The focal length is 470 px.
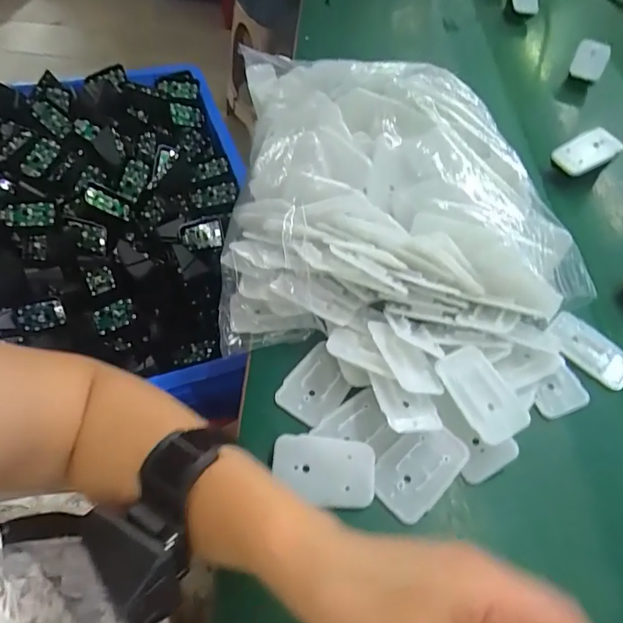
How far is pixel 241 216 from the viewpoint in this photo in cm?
42.2

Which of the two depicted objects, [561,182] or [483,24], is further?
[483,24]

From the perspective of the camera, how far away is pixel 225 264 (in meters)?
0.408

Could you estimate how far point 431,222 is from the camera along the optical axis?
1.226 feet

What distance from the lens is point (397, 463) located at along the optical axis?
0.325m

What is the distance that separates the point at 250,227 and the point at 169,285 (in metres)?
0.244

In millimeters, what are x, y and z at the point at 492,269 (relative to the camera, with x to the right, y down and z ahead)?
(139, -32, 361)

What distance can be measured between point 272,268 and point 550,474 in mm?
261

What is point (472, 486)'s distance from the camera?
0.327 m

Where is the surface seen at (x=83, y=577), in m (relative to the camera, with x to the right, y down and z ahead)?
(-0.158, 0.184, 0.326)

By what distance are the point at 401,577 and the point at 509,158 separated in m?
0.333

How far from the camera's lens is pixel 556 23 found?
1.225 metres

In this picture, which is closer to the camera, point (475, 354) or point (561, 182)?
point (475, 354)

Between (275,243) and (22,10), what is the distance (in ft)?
6.906

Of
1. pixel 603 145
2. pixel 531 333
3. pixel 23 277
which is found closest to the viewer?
pixel 531 333

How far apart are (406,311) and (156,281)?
366 mm

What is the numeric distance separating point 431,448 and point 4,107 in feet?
2.565

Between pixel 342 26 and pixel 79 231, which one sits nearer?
pixel 79 231

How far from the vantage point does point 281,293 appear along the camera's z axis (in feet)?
1.195

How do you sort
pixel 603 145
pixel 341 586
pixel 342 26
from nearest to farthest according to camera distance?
pixel 341 586, pixel 603 145, pixel 342 26

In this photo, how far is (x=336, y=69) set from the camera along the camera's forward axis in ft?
1.483

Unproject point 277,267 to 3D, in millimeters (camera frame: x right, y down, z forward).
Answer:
(-28, -36, 387)

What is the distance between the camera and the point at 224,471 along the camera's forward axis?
24.5cm
